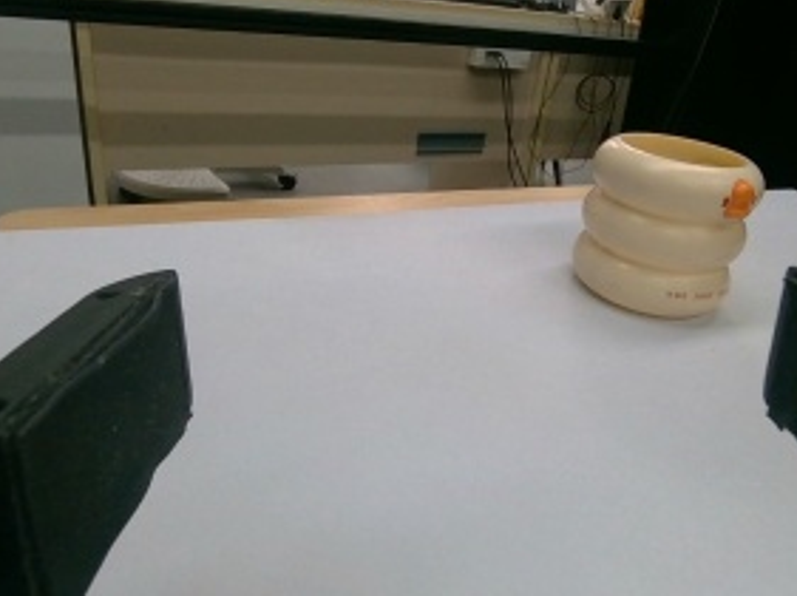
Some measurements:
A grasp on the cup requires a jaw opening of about 9.8 centimetres.
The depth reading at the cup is 35.5 centimetres.
